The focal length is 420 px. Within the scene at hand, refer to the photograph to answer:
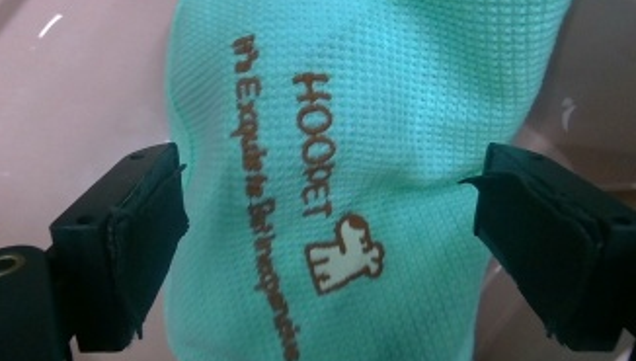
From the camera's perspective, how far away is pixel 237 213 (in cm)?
11.4

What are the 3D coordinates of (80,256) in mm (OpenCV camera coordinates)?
(-39, 13, 68)

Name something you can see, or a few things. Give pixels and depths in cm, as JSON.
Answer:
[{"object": "cloth", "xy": [346, 137], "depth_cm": 11.9}]

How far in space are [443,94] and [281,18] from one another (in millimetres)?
50

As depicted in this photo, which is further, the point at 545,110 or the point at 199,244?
the point at 545,110

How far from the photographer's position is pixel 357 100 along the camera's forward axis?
0.119m

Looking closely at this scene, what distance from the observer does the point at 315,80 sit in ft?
0.388

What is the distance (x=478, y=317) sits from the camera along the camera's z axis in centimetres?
16.1

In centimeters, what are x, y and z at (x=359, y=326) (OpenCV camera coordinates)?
(1.3, 4.4, 12.9)

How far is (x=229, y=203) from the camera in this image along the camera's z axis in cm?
11.3

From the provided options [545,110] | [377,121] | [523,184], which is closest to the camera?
[523,184]

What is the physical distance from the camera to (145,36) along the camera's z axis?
0.550 ft

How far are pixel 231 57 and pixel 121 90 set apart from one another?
0.233 ft

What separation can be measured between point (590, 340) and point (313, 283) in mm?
73

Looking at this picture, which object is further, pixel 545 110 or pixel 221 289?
pixel 545 110

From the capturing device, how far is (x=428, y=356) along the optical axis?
12.3 cm

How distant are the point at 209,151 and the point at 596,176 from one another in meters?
0.138

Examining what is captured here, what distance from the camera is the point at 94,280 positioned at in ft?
0.227
